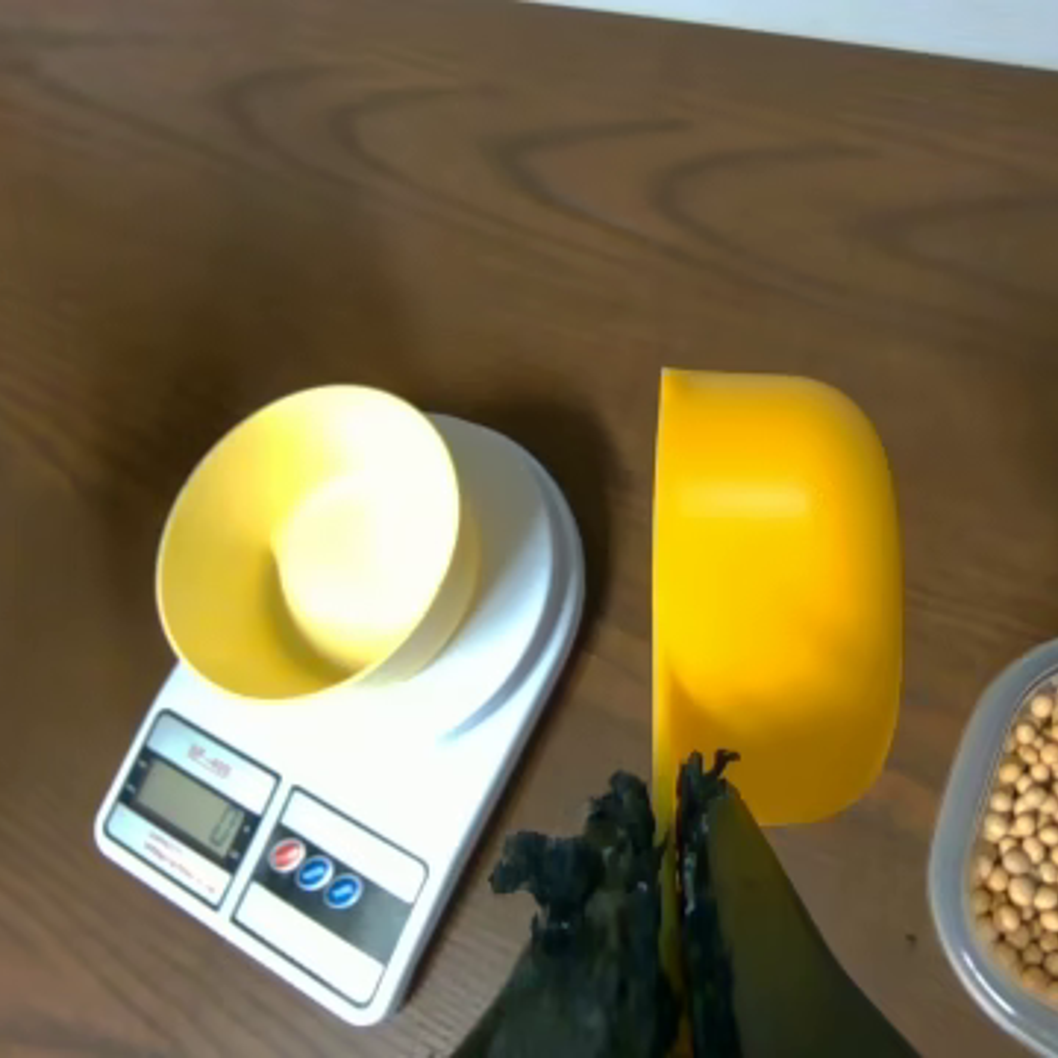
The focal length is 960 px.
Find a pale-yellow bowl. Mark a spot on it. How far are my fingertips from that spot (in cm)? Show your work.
Where the fingertips would meet: at (635, 874), depth ≈ 9.5 cm
Pale-yellow bowl: at (315, 556), depth ≈ 38.0 cm
Ahead = object depth - fingertip depth = 38.0 - 9.5 = 28.5 cm
Right of the fingertips ≈ -12.8 cm
Down from the fingertips ≈ -2.2 cm
Total distance = √(ahead² + right² + down²) = √(28.5² + (-12.8)² + (-2.2)²) = 31.3 cm
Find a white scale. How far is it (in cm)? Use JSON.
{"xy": [289, 812], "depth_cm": 36.5}
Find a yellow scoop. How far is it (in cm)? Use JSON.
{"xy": [812, 692], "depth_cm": 11.2}
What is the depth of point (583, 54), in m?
0.512
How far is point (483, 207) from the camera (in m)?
0.487
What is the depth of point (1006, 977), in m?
0.256
